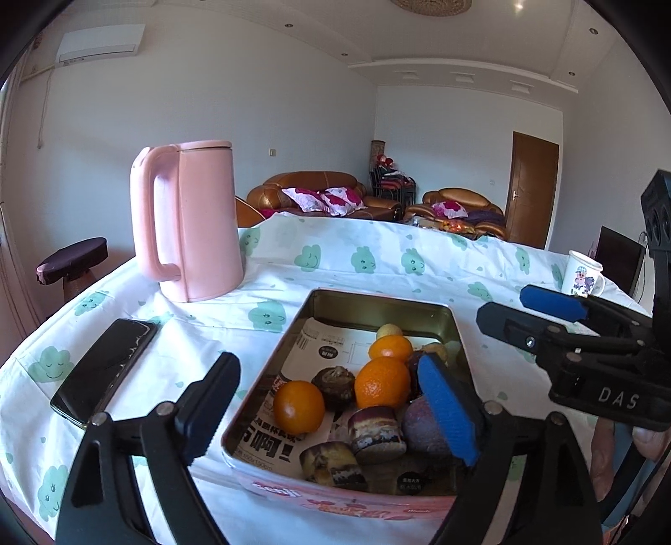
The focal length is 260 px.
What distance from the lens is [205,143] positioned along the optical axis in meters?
0.25

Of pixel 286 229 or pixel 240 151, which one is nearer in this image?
pixel 286 229

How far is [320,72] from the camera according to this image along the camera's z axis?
271.7cm

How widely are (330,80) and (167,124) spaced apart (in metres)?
2.56

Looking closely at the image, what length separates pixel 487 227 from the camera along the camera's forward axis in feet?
9.65

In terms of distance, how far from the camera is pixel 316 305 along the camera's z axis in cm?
27.9

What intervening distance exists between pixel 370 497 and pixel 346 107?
4454mm

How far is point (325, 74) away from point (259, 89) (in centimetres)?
130.7

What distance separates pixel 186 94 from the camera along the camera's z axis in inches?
62.41

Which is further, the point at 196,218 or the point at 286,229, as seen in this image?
the point at 286,229

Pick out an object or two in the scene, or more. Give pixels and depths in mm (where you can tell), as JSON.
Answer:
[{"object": "black phone", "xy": [105, 369]}, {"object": "purple round fruit", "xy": [424, 428], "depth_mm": 127}, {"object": "white mug", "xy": [583, 273]}, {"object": "tin box", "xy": [269, 377], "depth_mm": 175}, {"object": "pink kettle", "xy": [189, 222], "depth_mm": 281}]

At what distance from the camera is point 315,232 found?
0.46m

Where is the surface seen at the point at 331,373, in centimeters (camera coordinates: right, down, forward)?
(0.2, 6.6, 18.8)

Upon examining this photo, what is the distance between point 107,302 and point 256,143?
2.76m

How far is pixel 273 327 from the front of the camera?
0.28 meters

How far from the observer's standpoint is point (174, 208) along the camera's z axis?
262 mm

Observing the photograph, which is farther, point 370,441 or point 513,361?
point 513,361

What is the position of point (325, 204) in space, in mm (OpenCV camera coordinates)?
(-33, -880, 2641)
